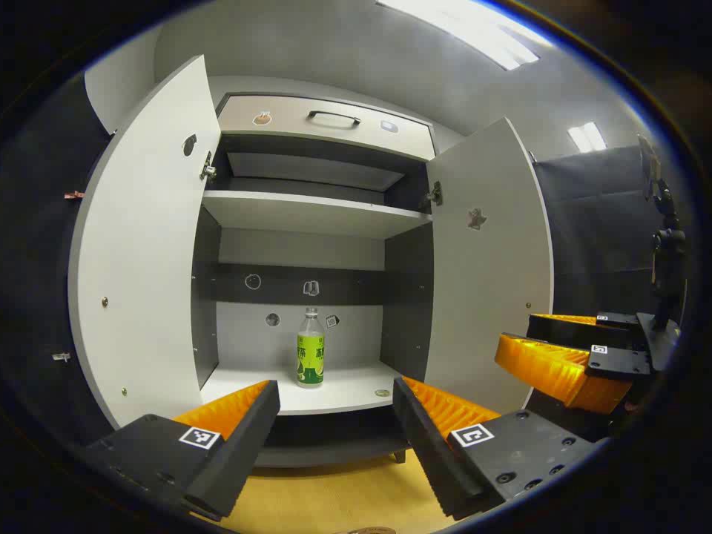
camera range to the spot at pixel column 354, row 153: 488mm
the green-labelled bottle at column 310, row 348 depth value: 482mm
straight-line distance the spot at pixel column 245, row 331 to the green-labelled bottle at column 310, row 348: 230mm
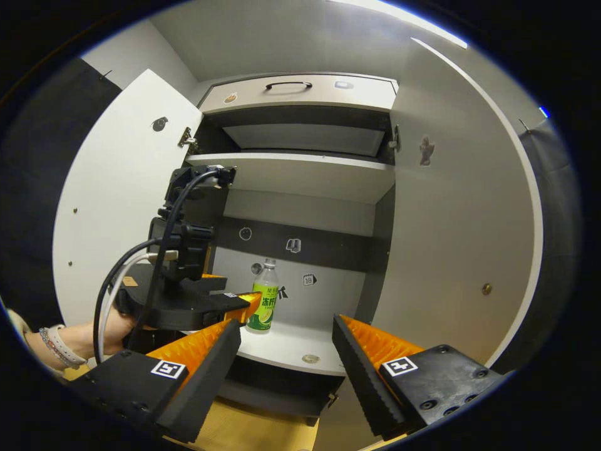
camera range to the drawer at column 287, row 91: 387mm
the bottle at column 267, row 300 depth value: 413mm
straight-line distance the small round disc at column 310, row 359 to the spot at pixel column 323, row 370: 47mm
